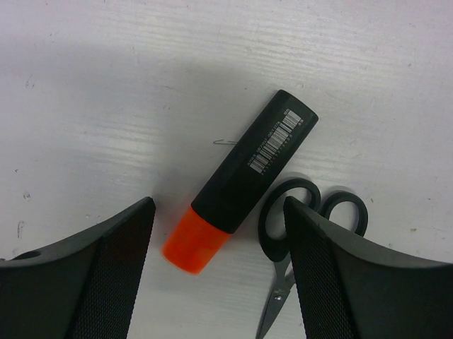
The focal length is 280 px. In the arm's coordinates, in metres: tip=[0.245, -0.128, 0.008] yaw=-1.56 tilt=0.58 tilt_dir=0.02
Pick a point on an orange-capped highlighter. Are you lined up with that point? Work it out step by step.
Orange-capped highlighter: pixel (243, 176)
Spot straight below the gripper: (215, 217)
Error right in the picture ≈ 0.013 m
Error up in the picture ≈ 0.025 m
Picture right, in the arm's axes = (cos(yaw), sin(yaw)) = (cos(-1.56), sin(-1.56)) = (0.011, -1.000)
Picture up, in the arm's axes = (-sin(yaw), cos(yaw)) = (1.000, 0.011)
Move = error right × picture right + error up × picture up = 0.013 × (0.011, -1.000) + 0.025 × (1.000, 0.011) = (0.025, -0.013) m
Target = tip + move = (0.245, -0.128) + (0.025, -0.013) = (0.270, -0.141) m
Length of the move = √(0.025² + (-0.013)²) = 0.028 m
Lined up (within 0.02 m)? 0.028 ≥ 0.02, so no
